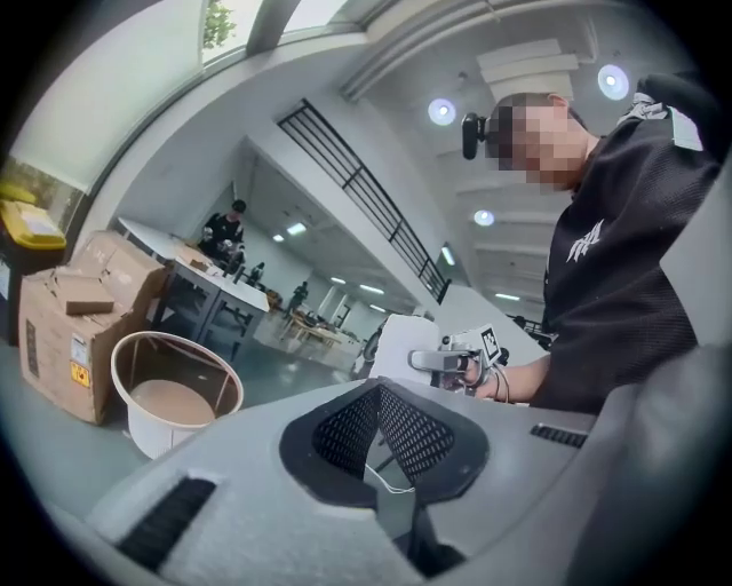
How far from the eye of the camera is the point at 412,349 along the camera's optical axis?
248 millimetres

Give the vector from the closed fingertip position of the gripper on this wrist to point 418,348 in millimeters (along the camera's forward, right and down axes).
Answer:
(139, 64, 33)

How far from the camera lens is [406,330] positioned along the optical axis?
26.0 cm

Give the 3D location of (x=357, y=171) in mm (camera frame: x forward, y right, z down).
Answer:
(2978, -263, -2380)

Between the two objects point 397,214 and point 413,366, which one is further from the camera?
point 397,214

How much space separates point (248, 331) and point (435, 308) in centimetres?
506.5

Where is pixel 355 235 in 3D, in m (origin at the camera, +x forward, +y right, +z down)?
(3.115, -0.292, -1.061)

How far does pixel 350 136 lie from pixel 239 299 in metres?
3.58

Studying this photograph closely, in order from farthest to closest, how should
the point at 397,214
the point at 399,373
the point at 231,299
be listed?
1. the point at 397,214
2. the point at 231,299
3. the point at 399,373

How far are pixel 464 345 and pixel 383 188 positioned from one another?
156.44 inches

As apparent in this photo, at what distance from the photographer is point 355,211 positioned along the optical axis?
299.4 cm

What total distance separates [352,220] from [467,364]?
124.09 inches

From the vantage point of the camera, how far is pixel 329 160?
2.67 meters

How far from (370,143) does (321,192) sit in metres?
1.78

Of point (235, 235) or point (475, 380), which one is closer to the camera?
point (475, 380)

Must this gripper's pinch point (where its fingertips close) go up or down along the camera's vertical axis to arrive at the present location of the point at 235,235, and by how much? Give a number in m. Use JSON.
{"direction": "up", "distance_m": 0.819}

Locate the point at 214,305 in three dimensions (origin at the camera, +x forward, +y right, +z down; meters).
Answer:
(1.050, -1.196, 0.101)

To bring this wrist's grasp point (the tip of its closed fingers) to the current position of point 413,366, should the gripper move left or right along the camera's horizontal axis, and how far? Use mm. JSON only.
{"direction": "right", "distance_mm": 54}

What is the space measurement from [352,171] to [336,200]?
871 mm

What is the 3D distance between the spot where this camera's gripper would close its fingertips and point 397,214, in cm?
420.5

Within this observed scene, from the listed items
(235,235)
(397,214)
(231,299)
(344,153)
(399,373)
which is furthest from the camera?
(397,214)

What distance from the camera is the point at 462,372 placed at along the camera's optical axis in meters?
0.25

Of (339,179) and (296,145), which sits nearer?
(296,145)

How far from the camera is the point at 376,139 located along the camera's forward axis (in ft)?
10.05

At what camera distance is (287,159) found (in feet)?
6.83

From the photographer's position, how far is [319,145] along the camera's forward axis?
8.137 ft

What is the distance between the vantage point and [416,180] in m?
3.96
